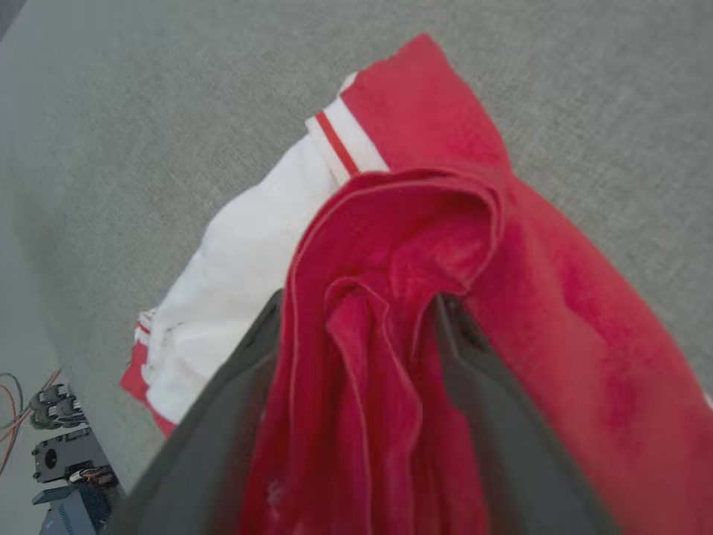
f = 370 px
Q: So which is further, point 523,131 or point 304,261?
A: The more distant is point 523,131.
Q: Quick one: depth of point 344,62?
A: Around 16.5 centimeters.
Q: What is the distance between the camera and point 371,122?
A: Looks like 12.7 centimeters.
